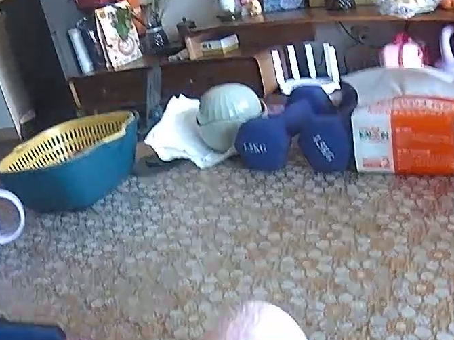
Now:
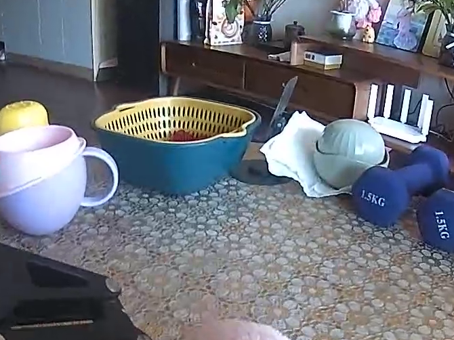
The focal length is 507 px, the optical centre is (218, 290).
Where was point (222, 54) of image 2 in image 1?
[127, 72]
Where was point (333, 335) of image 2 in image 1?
[233, 276]
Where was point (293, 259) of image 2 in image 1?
[191, 225]
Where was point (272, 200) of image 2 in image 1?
[170, 183]
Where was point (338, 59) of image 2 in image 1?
[234, 39]
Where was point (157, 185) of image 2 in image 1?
[64, 204]
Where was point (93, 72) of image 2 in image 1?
[16, 130]
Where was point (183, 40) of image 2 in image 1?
[88, 71]
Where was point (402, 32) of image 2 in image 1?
out of view
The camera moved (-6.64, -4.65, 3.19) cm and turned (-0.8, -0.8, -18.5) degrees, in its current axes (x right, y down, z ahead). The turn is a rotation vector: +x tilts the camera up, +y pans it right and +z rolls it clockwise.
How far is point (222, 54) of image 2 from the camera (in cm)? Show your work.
Same point in image 1: (127, 72)
Lens distortion: too large to triangulate
Depth by eye ~ 219.1 cm
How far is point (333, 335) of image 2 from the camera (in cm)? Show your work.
Same point in image 1: (233, 276)
Lens distortion: small
With the camera's turn undone = (233, 276) rotated by (0.8, 0.8, 18.5) degrees = (245, 276)
Parallax in x = 245 - 333 = -88 px
Pixels from centre = 245 - 218 = 27 px
Depth = (focal length * move right - pixels from centre * move ahead) / parallax = (507 * (-6.64) - 27 * 3.19) / (-88) = (-3366.48 - 86.13) / (-88) = -3452.61 / (-88) = 39.2 cm
